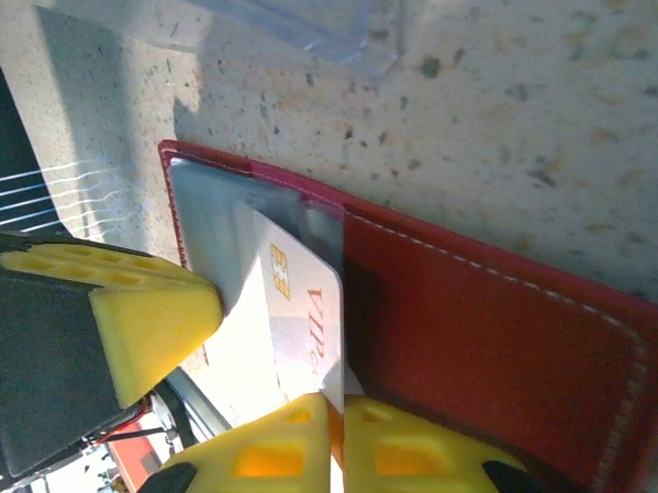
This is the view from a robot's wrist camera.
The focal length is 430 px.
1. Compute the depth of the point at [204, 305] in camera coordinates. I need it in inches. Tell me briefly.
It's roughly 5.3 in from the lens.
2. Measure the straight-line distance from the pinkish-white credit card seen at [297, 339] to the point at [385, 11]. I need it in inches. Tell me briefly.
Somewhere around 2.8 in.
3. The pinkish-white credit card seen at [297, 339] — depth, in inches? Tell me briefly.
About 4.0 in.
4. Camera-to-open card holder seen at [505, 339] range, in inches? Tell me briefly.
Depth: 2.7 in.
